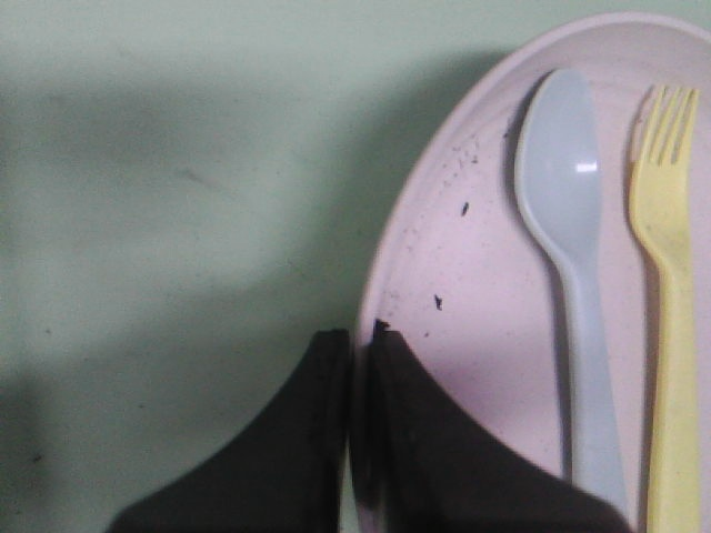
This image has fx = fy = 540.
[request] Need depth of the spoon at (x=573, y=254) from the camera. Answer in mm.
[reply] Approx. 175 mm
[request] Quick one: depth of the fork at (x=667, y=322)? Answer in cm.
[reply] Approx. 19.2 cm
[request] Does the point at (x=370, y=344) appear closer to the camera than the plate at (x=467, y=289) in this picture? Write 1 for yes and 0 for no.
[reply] 1
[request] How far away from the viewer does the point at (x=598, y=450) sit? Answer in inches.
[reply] Approx. 7.0 in
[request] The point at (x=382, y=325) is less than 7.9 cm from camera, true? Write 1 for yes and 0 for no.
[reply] 0
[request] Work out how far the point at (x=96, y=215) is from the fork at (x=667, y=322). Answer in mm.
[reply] Approx. 187 mm
